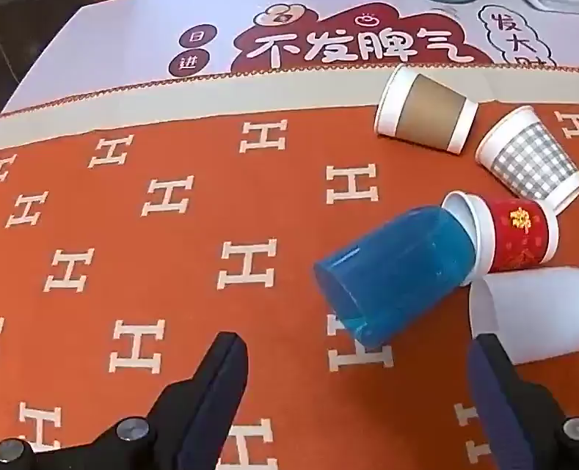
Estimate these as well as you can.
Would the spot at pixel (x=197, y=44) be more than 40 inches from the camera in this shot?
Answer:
no
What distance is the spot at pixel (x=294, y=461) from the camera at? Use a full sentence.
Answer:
The spot at pixel (x=294, y=461) appears at a camera distance of 0.283 metres.
